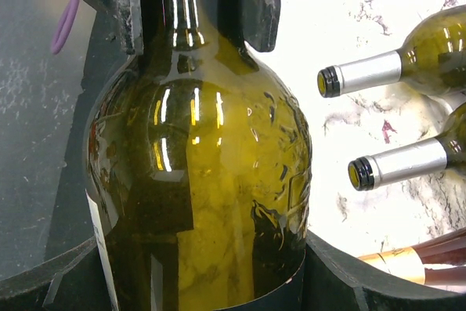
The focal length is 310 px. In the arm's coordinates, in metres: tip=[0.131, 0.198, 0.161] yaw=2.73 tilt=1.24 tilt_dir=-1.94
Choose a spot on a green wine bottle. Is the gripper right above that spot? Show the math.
Green wine bottle: at (448, 150)
Spot straight below the gripper: (211, 230)
Error right in the image ≈ 0.173 m
Error up in the image ≈ 0.078 m
Image right, in the arm's axes = (cos(yaw), sin(yaw)) = (cos(2.73), sin(2.73)) = (-0.916, 0.400)
Image up, in the arm's axes = (-sin(yaw), cos(yaw)) = (-0.400, -0.916)
Move = error right × image right + error up × image up = 0.173 × (-0.916, 0.400) + 0.078 × (-0.400, -0.916) = (-0.190, -0.002) m
New position = tip + move = (0.131, 0.198) + (-0.190, -0.002) = (-0.059, 0.196) m
Distance to move = √((-0.190)² + (-0.002)²) = 0.190 m
Lined up (within 0.02 m)? 0.190 ≥ 0.02, so no
